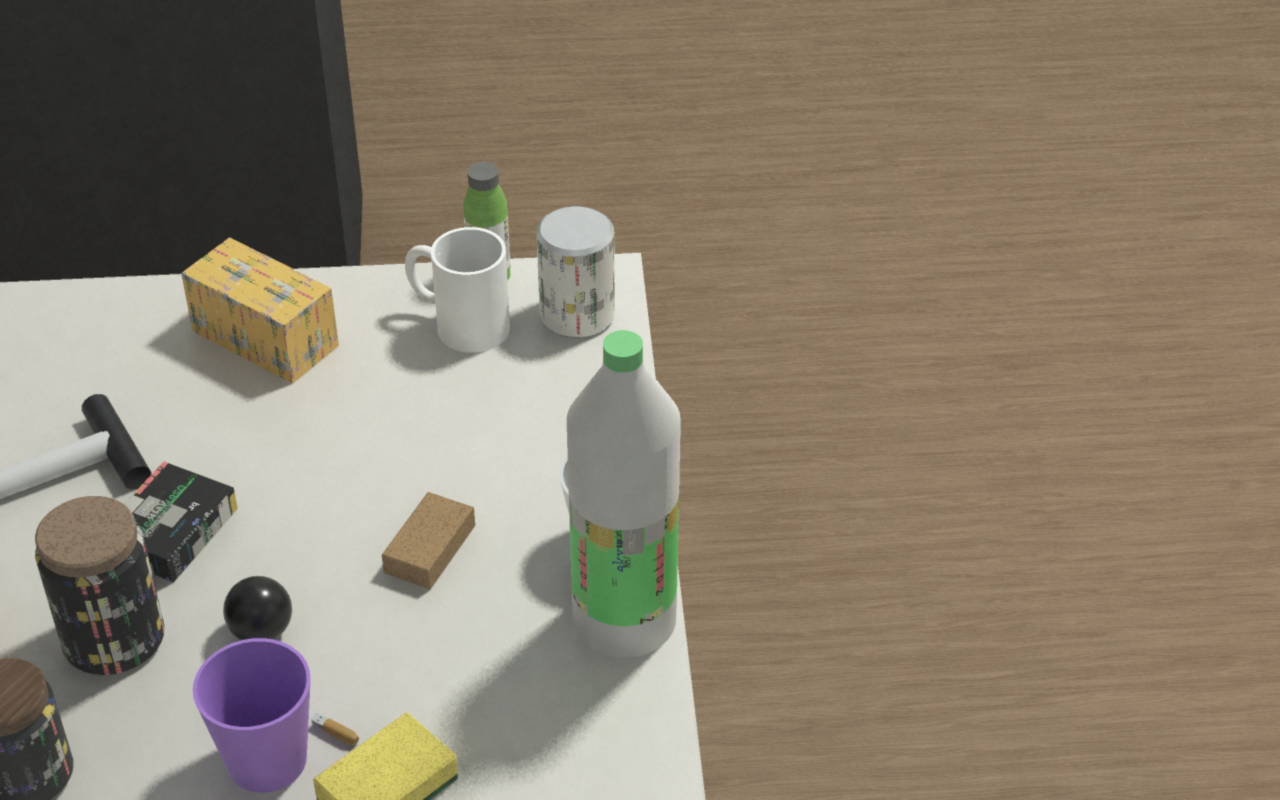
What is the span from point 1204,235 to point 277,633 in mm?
2334

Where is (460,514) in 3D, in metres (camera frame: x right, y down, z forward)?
(-0.157, 0.100, 1.804)

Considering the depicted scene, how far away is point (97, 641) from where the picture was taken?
1.669 meters

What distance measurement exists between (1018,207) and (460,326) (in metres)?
1.900

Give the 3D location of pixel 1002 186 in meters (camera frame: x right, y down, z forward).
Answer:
(0.649, -0.382, 3.700)

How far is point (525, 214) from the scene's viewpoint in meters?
3.640

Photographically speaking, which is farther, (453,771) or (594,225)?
(594,225)

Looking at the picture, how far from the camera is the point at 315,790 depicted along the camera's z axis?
160.1cm

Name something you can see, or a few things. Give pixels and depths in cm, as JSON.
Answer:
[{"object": "bottle", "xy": [623, 504], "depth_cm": 159.4}, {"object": "can", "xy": [576, 271], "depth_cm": 194.8}]

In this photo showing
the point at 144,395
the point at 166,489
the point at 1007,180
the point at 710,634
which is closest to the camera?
the point at 166,489

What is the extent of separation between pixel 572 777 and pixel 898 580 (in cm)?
145.0

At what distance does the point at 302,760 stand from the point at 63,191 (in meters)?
1.733

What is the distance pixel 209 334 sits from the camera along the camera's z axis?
2001mm

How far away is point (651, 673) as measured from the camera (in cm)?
170.8

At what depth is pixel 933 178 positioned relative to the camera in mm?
3717

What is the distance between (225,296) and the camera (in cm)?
194.3

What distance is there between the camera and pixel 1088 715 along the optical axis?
9.303 feet
